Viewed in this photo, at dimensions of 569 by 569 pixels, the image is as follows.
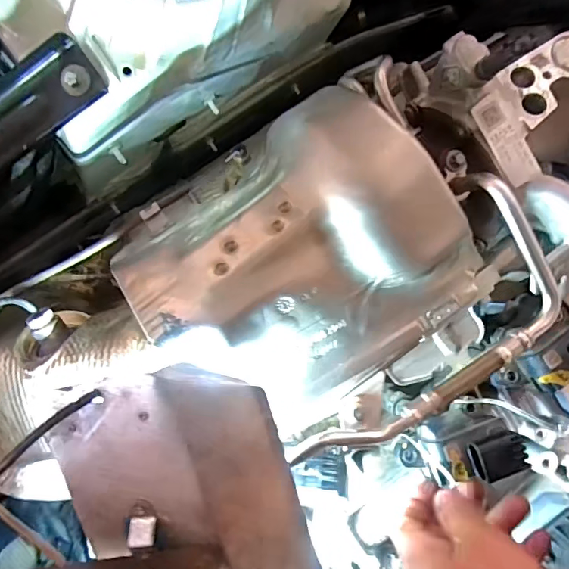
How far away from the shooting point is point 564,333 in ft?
1.028

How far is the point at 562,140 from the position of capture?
0.334 m

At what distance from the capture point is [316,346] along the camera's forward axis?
0.942ft

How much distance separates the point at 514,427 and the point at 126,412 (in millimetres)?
287

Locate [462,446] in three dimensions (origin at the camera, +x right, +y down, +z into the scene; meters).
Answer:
(0.117, 0.106, 0.302)

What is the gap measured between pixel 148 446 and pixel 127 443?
0.047ft

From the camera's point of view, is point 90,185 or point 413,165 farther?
point 90,185

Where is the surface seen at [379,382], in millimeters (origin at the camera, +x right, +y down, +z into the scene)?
(60, 62, 292)

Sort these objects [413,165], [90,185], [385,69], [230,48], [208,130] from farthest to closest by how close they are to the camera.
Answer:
[208,130] > [90,185] > [230,48] > [385,69] > [413,165]

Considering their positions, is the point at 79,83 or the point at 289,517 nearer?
the point at 289,517

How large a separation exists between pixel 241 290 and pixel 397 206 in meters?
0.104

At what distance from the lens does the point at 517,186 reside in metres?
0.291

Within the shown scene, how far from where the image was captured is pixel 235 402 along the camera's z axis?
0.263 meters

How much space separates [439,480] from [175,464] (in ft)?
0.563

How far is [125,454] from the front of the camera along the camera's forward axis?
0.264m

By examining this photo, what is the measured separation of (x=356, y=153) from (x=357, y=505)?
259 mm

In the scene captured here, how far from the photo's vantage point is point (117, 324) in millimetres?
310

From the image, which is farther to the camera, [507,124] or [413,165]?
[507,124]

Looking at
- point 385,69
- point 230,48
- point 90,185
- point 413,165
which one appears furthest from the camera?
point 90,185

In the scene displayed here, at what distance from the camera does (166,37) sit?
0.329 metres

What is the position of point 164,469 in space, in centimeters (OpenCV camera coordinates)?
(-6.7, 10.3, 25.8)

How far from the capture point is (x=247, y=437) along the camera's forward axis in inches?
10.53

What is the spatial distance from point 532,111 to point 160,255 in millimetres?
256
